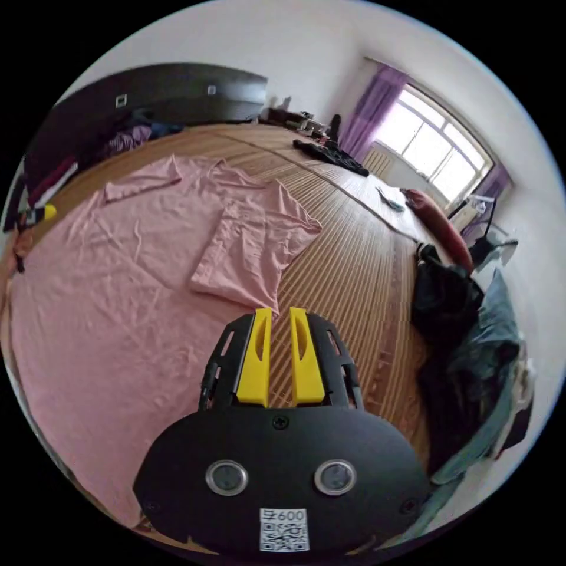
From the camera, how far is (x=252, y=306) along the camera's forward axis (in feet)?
1.36

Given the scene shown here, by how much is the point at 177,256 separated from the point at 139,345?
0.26m

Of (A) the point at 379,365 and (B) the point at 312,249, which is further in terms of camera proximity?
(B) the point at 312,249

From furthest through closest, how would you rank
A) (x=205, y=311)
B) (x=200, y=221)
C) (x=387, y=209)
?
(x=387, y=209)
(x=200, y=221)
(x=205, y=311)

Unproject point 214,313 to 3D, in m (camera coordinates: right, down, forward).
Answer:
(-0.155, 0.052, 0.379)

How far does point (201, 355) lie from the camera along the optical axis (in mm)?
326

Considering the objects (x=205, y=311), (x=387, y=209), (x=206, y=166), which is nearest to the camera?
(x=205, y=311)

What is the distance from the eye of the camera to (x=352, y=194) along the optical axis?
101.8 cm

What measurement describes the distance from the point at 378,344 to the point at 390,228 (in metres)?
0.88

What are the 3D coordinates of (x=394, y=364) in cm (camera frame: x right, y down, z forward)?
(37.6, 23.8, 44.3)

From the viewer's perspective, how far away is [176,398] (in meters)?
0.27

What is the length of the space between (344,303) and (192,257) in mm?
489

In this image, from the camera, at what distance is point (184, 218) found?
48.5cm

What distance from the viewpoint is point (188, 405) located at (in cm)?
26.7

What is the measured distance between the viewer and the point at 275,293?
448 mm

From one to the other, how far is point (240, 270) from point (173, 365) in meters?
0.29

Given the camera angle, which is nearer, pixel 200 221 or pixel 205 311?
pixel 205 311

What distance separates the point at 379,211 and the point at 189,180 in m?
1.24

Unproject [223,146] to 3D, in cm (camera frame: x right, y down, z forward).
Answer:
(-41.3, -105.7, 89.5)

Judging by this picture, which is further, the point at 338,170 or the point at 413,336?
the point at 338,170

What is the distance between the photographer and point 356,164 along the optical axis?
161.9 centimetres

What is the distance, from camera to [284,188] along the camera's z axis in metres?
0.69

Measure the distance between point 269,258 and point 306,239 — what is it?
0.18 m
